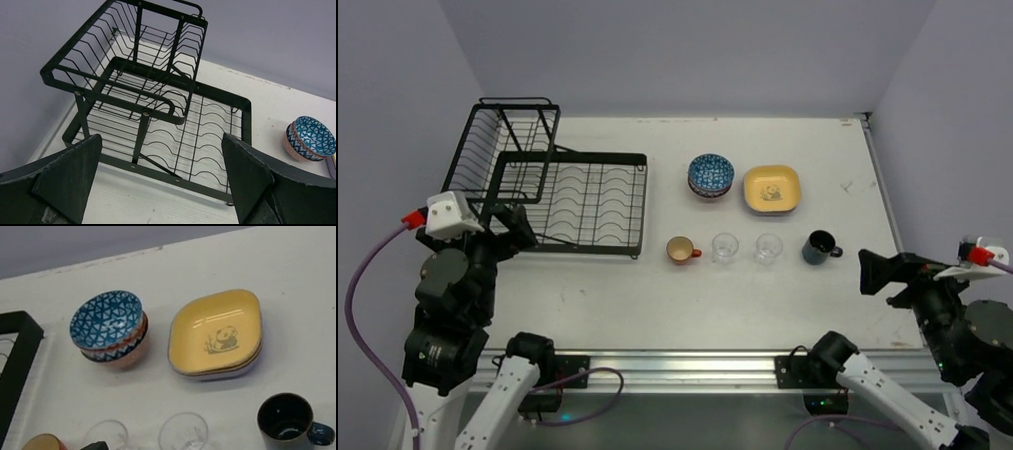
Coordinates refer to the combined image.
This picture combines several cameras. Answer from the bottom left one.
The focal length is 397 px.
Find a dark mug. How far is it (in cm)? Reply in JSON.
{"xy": [288, 429], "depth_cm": 49.7}
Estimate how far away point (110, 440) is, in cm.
58.1
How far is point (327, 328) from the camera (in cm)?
59.7
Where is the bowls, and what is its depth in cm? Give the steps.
Location: (109, 328)
Endpoints: (69, 328), (147, 328)
Apparent span = 147 − 69 = 78 px
Real span ≈ 12.2 cm
Distance = focal length × real span ÷ apparent span = 397 × 12.2 ÷ 78 = 62.1 cm
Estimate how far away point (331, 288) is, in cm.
63.7
